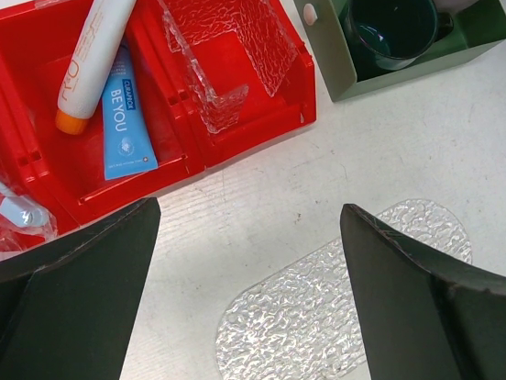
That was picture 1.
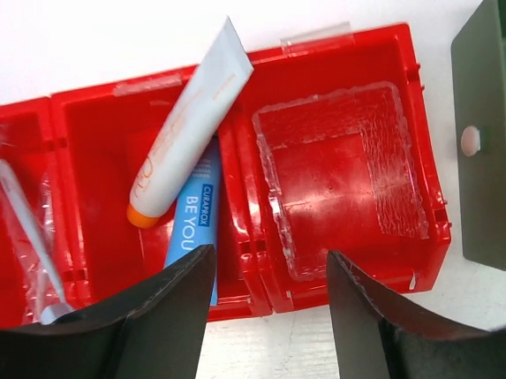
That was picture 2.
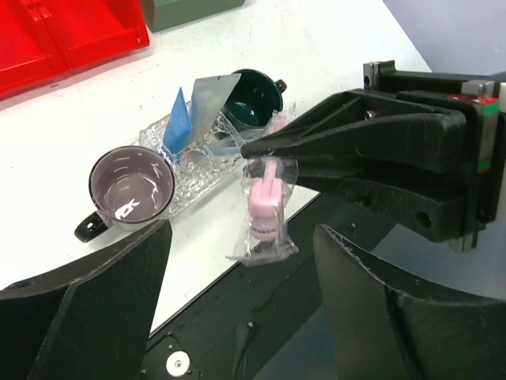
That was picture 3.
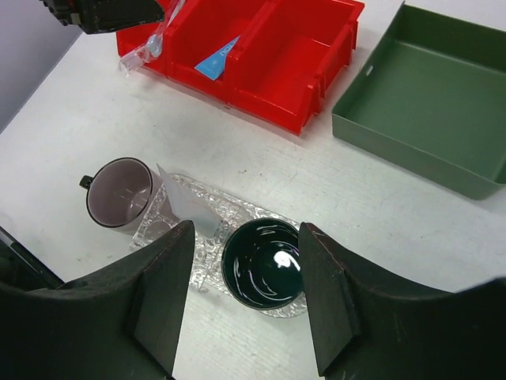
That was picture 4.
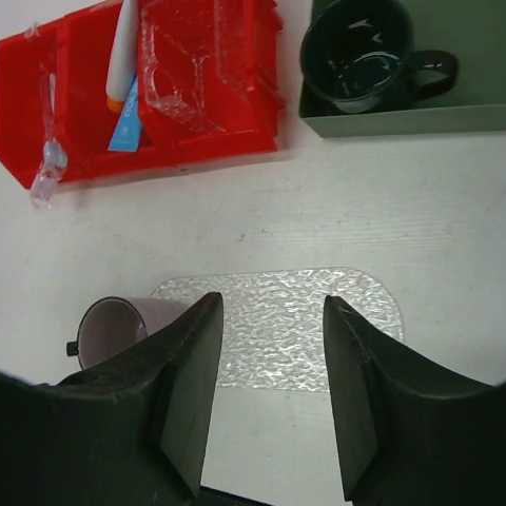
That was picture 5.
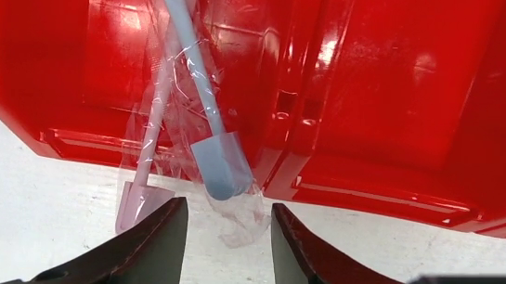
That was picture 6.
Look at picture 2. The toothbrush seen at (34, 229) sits 27.5 centimeters from the camera.
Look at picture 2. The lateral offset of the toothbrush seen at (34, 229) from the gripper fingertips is 19.4 centimeters left.
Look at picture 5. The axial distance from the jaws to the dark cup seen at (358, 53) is 30.4 centimeters.
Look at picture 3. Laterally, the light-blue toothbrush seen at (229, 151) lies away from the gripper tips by 2.6 centimeters left.
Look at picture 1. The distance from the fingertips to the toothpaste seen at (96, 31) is 23.0 centimeters.
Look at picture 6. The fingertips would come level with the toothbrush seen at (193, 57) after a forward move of 4.1 centimeters.
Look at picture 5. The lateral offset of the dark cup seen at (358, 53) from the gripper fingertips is 7.7 centimeters right.
